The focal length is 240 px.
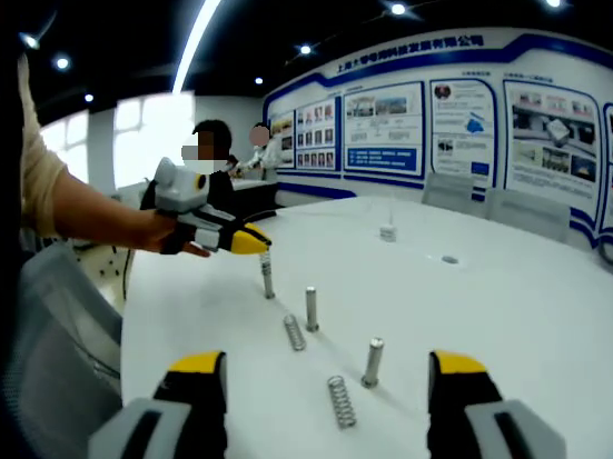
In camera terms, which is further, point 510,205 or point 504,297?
point 510,205

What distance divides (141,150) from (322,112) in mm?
3285

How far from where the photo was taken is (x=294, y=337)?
0.806 ft

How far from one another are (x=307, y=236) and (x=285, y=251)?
0.116 m

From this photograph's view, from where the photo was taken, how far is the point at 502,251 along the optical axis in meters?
0.454

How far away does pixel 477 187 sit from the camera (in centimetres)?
164.4

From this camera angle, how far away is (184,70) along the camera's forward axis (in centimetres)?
260.9

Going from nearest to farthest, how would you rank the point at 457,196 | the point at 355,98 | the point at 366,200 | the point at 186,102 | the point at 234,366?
the point at 234,366 < the point at 366,200 < the point at 457,196 < the point at 355,98 < the point at 186,102

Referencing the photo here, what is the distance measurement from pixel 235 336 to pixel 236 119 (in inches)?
198.75

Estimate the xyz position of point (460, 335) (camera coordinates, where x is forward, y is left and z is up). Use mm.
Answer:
(222, -188, -130)

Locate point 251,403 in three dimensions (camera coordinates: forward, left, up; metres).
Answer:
(0.164, 0.054, -0.155)

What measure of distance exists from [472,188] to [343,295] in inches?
71.18

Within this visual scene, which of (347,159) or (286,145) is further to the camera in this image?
(286,145)

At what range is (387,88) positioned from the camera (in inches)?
85.45

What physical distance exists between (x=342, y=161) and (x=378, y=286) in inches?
113.69

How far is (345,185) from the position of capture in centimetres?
309.1

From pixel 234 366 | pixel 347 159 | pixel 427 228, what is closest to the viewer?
pixel 234 366

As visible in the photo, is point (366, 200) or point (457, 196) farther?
point (457, 196)

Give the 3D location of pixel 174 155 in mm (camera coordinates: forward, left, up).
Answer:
(3824, 2556, 1449)

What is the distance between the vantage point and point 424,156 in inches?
80.55

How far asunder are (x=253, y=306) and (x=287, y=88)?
4410mm

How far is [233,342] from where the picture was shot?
0.245 meters

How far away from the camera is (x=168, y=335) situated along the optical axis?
248 millimetres
